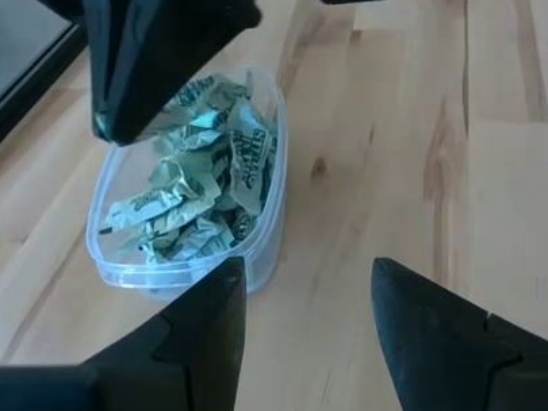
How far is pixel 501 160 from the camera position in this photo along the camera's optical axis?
0.240 metres

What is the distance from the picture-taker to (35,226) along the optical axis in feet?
0.943

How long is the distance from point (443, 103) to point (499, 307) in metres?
0.140

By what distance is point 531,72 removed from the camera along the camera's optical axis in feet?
0.912

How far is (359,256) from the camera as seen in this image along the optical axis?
8.72 inches

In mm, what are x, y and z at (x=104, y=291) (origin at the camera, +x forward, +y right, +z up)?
(242, -94, -47)

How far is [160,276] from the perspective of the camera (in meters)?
0.184

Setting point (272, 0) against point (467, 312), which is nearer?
point (467, 312)

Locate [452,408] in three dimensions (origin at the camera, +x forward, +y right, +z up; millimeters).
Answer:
(70, 28, -32)

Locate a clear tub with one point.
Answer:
(265, 223)

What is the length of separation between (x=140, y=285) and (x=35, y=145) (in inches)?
8.87

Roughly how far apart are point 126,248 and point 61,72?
0.279m

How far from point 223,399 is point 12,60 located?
2.971 m

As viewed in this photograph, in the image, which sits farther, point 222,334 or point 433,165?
point 433,165

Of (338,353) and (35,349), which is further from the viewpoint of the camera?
(35,349)

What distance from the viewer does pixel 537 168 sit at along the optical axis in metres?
0.231

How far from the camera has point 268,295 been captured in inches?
8.61

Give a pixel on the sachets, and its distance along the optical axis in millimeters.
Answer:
(195, 168), 220 millimeters

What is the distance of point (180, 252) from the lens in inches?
8.65
